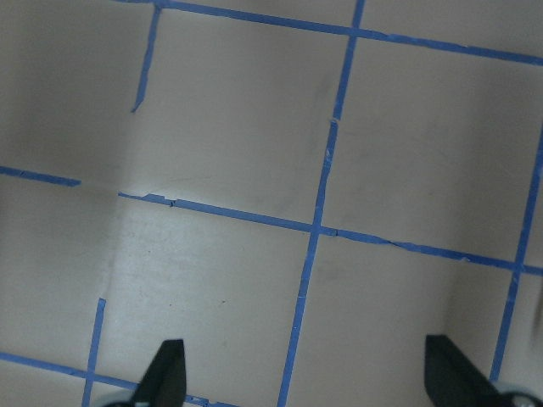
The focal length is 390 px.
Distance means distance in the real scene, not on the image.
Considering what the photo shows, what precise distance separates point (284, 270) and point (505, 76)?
1.125 feet

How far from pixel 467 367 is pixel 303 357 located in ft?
1.266

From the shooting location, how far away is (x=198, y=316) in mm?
488

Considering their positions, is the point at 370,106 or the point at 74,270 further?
the point at 74,270

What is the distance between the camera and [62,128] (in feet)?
1.635

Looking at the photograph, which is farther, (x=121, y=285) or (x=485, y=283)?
(x=121, y=285)

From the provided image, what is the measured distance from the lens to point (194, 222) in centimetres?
48.6

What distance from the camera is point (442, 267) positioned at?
0.461m

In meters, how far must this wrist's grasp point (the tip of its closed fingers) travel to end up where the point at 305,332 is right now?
0.334

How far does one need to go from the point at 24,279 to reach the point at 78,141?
194 millimetres

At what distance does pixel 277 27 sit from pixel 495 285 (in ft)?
1.311

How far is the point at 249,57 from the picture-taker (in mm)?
476

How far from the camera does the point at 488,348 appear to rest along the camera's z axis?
459 millimetres

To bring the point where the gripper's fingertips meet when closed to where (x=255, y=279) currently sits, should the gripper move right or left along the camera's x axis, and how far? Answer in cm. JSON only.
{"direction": "left", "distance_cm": 3.6}

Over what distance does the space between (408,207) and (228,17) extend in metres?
0.316

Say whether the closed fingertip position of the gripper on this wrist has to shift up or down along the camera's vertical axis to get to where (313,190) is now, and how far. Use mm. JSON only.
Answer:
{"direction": "up", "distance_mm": 73}

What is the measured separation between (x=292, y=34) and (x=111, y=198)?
0.302 m

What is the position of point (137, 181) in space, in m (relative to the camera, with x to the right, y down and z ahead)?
(-0.174, -0.025, 0.491)

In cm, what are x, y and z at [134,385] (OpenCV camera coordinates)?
(-18.1, 23.5, 49.7)

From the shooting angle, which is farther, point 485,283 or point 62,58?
point 62,58

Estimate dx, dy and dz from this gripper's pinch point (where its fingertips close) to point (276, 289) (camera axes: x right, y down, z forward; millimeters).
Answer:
(-11, 49, 320)

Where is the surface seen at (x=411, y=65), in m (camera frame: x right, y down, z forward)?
(0.158, -0.159, 0.459)

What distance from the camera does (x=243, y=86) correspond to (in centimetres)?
47.7

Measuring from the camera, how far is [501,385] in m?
0.458

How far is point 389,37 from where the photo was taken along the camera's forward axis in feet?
1.511
